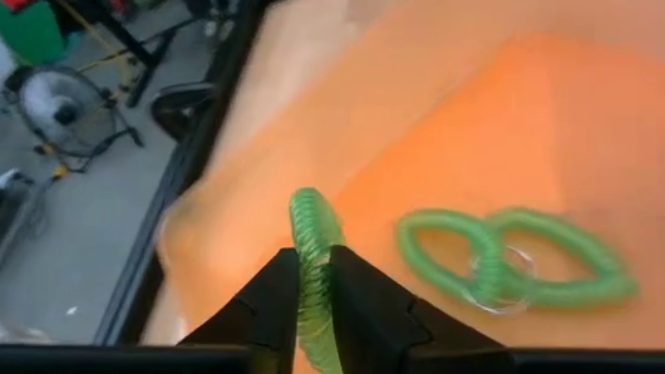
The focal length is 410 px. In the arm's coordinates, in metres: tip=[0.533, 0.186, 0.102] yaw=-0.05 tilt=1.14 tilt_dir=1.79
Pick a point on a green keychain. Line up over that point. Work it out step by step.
Green keychain: pixel (311, 266)
Going straight down, the gripper lands at: (420, 369)
Offset right in the image ≈ 0.002 m
Offset up in the image ≈ -0.005 m, ignoring height (the point only appears above the landing spot because of the viewpoint)
Image right, in the arm's axes = (cos(yaw), sin(yaw)) = (cos(-0.05), sin(-0.05)) = (0.999, -0.050)
Image up, in the arm's axes = (-sin(yaw), cos(yaw)) = (0.050, 0.999)
Move = offset right × image right + offset up × image up = 0.002 × (0.999, -0.050) + (-0.005) × (0.050, 0.999) = (0.002, -0.005) m
New position = tip + move = (0.533, 0.186) + (0.002, -0.005) = (0.535, 0.181) m
Length of the move = √(0.002² + (-0.005)²) = 0.005 m
Lined up already (within 0.02 m)? 0.005 < 0.02, so yes
